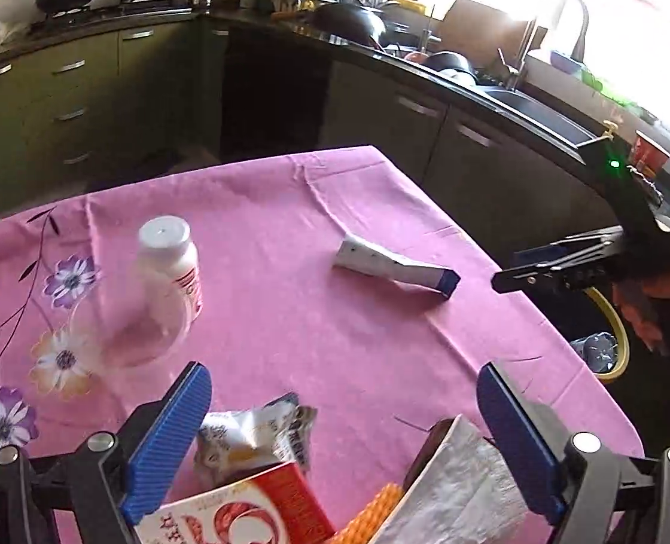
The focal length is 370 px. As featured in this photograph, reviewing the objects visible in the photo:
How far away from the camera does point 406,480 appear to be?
0.213 metres

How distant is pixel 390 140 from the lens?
3.157 ft

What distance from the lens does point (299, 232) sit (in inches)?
15.61

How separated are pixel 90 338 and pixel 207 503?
175mm

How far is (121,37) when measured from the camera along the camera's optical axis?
44.18 inches

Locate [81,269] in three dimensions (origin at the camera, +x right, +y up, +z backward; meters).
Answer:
(-0.249, 0.002, -0.298)

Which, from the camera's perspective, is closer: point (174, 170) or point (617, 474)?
point (617, 474)

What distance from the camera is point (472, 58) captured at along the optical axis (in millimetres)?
1070

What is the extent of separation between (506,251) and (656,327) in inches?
26.78

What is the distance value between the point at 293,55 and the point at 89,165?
3.551ft

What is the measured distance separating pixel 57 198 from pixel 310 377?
1730mm

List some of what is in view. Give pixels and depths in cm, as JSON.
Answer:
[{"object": "pink tablecloth", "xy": [323, 296], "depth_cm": 33.8}, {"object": "flattened carton", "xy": [395, 269], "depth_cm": 35.5}, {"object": "kitchen counter", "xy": [466, 94], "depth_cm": 76.8}]

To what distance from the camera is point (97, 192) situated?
1.131 feet

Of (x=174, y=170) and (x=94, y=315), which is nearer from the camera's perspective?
(x=94, y=315)

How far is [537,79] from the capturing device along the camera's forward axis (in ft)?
3.367

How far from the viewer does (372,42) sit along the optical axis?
99.7cm

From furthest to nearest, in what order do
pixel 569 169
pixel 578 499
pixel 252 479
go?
pixel 569 169 > pixel 252 479 > pixel 578 499

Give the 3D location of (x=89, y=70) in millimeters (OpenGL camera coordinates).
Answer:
(-1033, 836, -1113)
